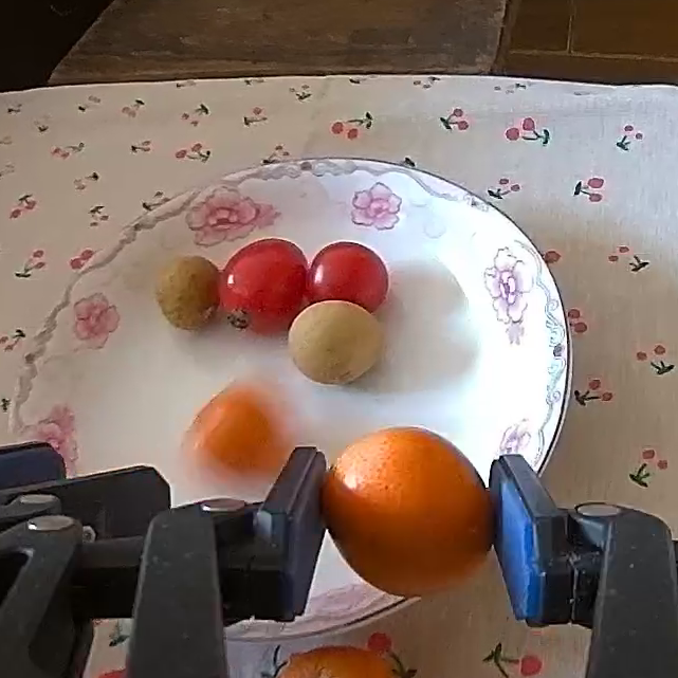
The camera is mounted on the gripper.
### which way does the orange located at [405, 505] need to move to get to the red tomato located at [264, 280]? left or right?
left

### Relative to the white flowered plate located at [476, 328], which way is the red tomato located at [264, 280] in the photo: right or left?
left

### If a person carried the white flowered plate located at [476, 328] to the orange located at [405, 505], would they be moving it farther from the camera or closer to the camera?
closer

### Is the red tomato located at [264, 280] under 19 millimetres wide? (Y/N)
N.

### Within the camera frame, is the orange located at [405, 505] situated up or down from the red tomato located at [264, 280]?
down

